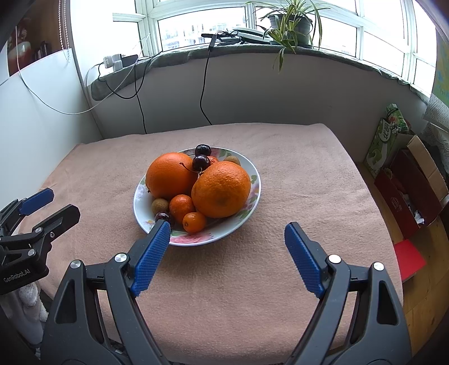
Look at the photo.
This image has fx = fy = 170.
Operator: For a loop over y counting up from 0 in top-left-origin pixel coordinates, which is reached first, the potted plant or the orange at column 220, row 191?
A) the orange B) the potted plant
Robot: B
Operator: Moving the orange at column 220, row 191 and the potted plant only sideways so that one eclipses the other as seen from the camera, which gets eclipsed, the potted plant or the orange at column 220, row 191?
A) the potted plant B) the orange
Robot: A
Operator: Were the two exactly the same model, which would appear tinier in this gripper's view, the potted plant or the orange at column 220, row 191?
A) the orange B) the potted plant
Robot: B
